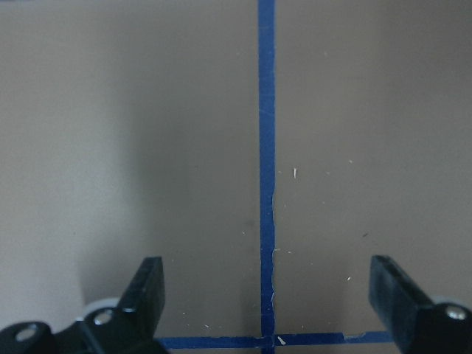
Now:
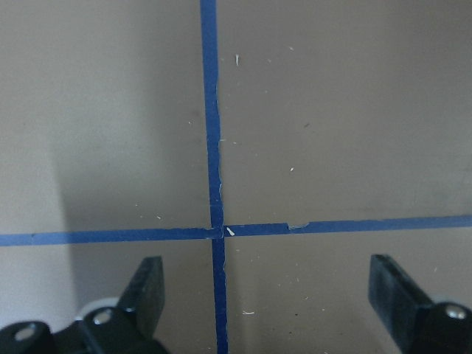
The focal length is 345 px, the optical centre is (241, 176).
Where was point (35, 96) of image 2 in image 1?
[88, 207]
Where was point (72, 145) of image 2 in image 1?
[122, 254]
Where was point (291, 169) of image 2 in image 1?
[348, 278]
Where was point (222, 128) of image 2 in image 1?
[277, 238]
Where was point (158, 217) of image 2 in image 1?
[206, 326]
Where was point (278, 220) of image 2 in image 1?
[333, 330]
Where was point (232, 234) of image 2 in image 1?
[283, 344]
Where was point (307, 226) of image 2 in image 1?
[363, 336]
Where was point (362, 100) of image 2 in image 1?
[424, 211]
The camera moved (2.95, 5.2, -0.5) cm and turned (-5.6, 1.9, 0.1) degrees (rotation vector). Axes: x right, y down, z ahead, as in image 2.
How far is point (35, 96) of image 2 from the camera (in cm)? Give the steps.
Match in image 1: (88, 207)
Lens distortion: small
Without the rotation = (88, 207) rotated by (5.6, -1.9, -0.1) degrees = (75, 174)
Shift in y = 174 − 96 = 78 px
Pixels from centre = 174 − 176 = -2 px
Depth = (focal length × move down − pixels from centre × move ahead) / shift = (345 × 5.2 − (-2) × (-0.5)) / 78 = (1794 − 1) / 78 = 1793 / 78 = 23.0 cm
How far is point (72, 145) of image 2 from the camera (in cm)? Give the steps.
Match in image 1: (122, 254)
Lens distortion: small
Without the rotation = (122, 254) rotated by (5.6, -1.9, -0.1) degrees = (111, 220)
Shift in y = 220 − 145 = 75 px
Pixels from centre = 220 − 176 = 44 px
Depth = (focal length × move down − pixels from centre × move ahead) / shift = (345 × 5.2 − 44 × (-0.5)) / 75 = (1794 − (-22)) / 75 = 1816 / 75 = 24.2 cm
